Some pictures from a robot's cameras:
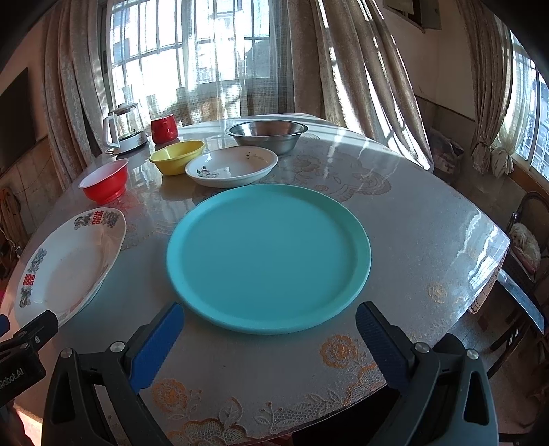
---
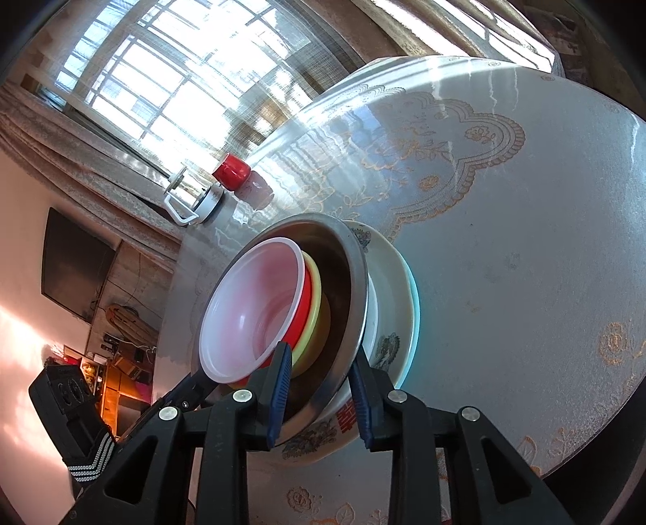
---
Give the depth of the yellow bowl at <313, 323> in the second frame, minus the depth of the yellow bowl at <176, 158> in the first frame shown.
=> -18.7 cm
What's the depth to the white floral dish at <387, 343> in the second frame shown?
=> about 13.3 cm
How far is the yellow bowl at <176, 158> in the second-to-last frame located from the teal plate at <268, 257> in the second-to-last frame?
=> about 25.8 cm
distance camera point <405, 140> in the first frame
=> about 104.5 cm
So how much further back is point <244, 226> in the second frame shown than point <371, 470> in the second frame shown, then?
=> about 32.7 cm
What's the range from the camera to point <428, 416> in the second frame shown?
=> about 6.4 cm
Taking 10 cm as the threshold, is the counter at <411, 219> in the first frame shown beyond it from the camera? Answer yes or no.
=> yes
